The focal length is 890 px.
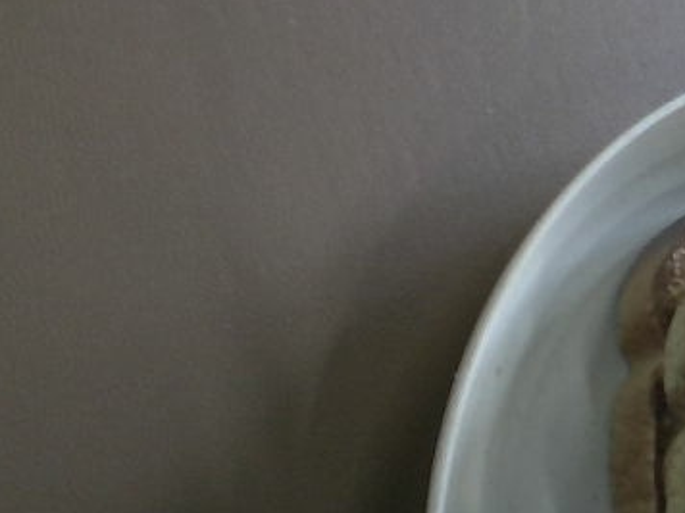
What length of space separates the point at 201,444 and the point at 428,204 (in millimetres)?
64

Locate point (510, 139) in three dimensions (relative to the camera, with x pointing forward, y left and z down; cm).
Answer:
(18.9, -3.6, -2.5)

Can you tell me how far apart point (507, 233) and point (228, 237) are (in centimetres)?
5.8

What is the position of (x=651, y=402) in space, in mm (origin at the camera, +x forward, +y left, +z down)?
(168, -59, 28)

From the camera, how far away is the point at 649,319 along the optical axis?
0.564 feet

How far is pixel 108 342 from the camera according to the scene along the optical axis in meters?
0.165

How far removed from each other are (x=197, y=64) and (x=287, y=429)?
0.072m

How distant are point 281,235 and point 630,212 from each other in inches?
2.85

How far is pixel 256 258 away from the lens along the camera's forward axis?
0.173 meters

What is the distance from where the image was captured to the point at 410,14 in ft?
0.609

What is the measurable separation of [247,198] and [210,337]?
27 mm

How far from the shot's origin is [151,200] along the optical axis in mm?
169

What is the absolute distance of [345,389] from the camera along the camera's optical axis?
0.571 feet

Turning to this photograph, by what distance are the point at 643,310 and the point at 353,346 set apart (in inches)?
2.27

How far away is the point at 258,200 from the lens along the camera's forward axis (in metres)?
0.174

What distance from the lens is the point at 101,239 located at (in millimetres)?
166

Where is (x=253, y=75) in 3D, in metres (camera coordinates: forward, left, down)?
(0.176, 0.017, -0.035)

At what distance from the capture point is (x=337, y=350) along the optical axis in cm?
17.5
